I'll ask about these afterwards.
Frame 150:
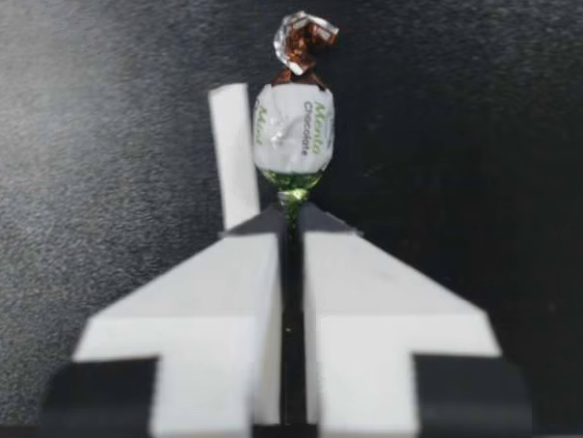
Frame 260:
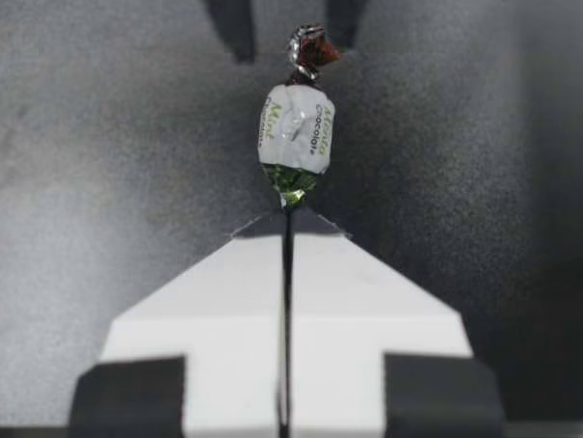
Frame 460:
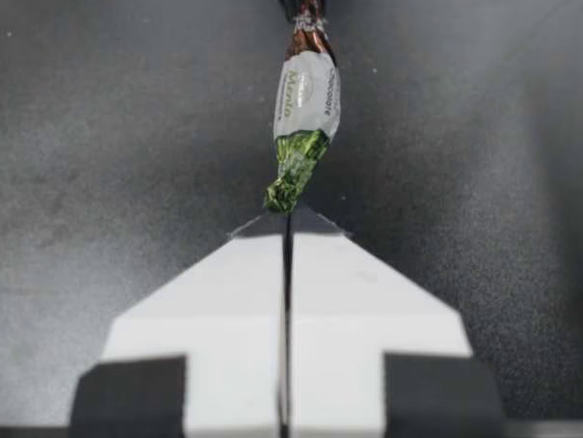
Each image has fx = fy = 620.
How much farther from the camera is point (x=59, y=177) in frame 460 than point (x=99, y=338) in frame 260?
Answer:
77 millimetres.
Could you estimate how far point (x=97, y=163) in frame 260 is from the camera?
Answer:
385 millimetres.
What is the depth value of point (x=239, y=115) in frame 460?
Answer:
439 millimetres.
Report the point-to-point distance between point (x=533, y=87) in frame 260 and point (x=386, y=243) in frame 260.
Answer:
134 millimetres.
